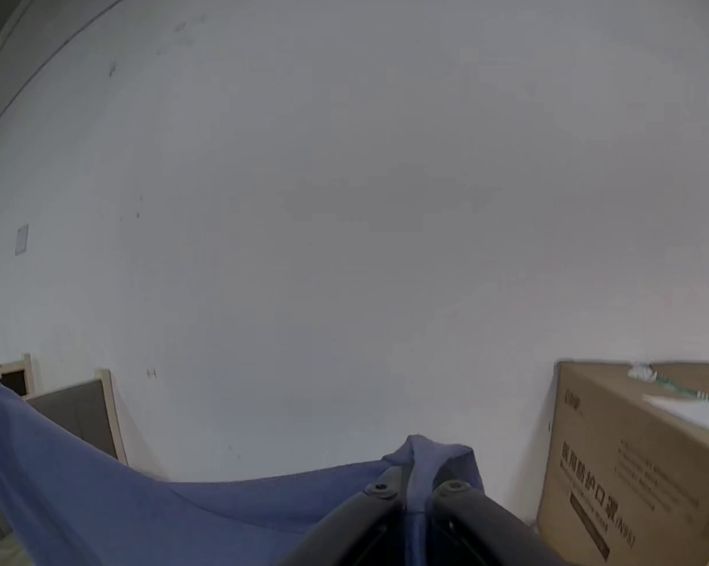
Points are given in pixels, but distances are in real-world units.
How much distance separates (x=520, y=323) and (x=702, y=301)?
643 mm

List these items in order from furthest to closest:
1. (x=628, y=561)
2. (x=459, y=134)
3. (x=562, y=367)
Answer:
(x=459, y=134)
(x=562, y=367)
(x=628, y=561)

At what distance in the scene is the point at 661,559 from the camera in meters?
0.163

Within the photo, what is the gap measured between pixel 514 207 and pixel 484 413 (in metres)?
0.540

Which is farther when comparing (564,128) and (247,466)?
(247,466)

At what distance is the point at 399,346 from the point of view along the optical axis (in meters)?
0.799

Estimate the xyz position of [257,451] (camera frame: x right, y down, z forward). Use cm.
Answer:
(-30.9, 48.2, 87.0)

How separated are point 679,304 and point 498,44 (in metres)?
0.966

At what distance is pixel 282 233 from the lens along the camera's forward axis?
88.1cm

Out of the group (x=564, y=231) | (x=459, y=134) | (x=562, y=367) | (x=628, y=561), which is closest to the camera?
(x=628, y=561)

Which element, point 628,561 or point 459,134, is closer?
point 628,561

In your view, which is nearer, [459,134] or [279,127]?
[459,134]

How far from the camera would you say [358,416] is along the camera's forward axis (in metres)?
0.812

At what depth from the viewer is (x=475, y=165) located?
780 mm

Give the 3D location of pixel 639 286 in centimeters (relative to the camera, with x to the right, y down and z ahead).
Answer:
(76.5, -1.7, 66.1)

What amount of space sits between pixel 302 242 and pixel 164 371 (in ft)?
2.045

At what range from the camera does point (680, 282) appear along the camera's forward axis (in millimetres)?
625

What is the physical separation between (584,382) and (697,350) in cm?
58.5

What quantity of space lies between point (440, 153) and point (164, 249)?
34.45 inches

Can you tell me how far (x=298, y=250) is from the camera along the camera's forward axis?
86.8 cm

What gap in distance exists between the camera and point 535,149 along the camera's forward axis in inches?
29.39

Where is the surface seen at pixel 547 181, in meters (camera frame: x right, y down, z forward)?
(0.487, -0.283, 0.736)

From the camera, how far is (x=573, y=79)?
0.726 meters
